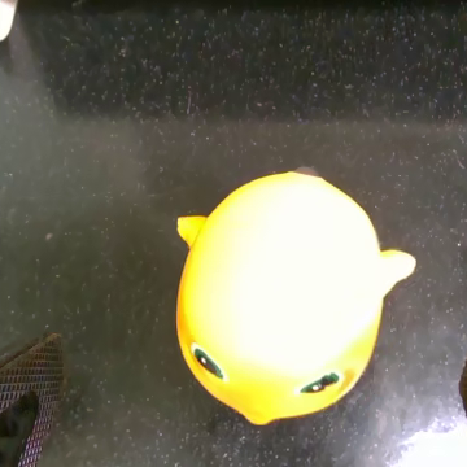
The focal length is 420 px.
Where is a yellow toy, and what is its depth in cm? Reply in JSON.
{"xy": [282, 311], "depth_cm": 9.9}
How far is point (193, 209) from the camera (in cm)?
25.4
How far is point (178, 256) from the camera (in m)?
0.247
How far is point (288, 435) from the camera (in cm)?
21.5
